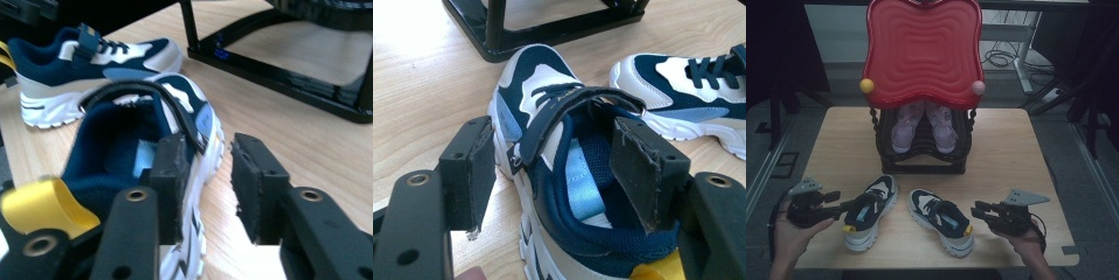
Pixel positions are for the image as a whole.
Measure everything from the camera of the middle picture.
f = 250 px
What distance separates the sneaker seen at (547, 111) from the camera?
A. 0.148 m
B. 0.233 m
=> A. 0.148 m
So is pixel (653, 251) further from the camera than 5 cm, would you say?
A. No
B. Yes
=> B. Yes
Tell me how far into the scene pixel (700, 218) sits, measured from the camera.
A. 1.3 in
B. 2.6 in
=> B. 2.6 in
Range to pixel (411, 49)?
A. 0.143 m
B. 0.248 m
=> B. 0.248 m
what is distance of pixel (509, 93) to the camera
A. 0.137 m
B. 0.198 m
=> B. 0.198 m
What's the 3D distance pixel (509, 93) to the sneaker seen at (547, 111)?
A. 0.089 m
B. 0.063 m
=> B. 0.063 m
